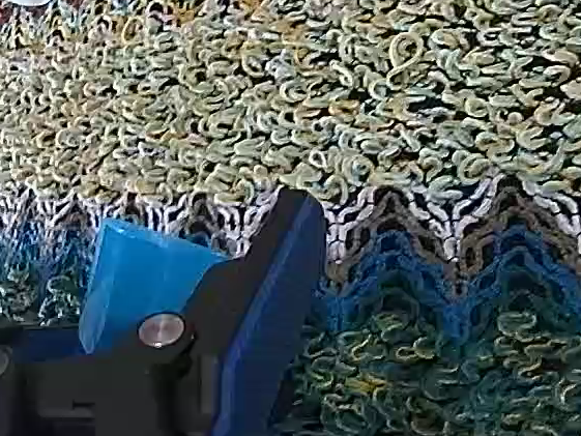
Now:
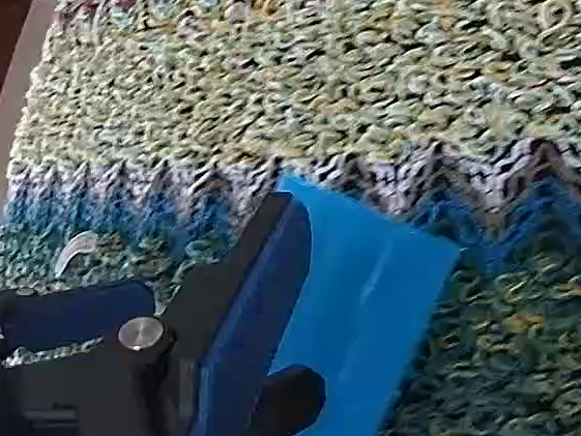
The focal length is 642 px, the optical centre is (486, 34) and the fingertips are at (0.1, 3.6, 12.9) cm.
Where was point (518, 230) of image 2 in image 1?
[361, 285]
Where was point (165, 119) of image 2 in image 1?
[29, 146]
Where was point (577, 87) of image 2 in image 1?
[425, 132]
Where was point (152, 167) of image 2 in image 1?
[19, 195]
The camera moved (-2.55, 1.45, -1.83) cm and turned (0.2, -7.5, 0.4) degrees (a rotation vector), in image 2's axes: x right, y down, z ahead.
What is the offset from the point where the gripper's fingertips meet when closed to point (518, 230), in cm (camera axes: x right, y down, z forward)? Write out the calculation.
Same point in image 1: (361, 285)
Lens distortion: too large to triangulate
Estimated depth ≈ 21.8 cm
Right of the camera ≈ 1.1 cm
Down from the camera ≈ 6.9 cm
Offset = (right, down, depth) - fingertips = (1.1, 6.9, 21.8) - (0.1, 3.6, 12.9) = (1.0, 3.3, 8.9) cm
If I closed now, would that point be between the fingertips? no
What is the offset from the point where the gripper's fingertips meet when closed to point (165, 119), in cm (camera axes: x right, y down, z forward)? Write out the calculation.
Same point in image 1: (29, 146)
Lens distortion: too large to triangulate
Estimated depth ≈ 31.3 cm
Right of the camera ≈ -17.3 cm
Down from the camera ≈ 4.6 cm
Offset = (right, down, depth) - fingertips = (-17.3, 4.6, 31.3) - (0.1, 3.6, 12.9) = (-17.4, 1.0, 18.4) cm
If I closed now, would that point be between the fingertips? no
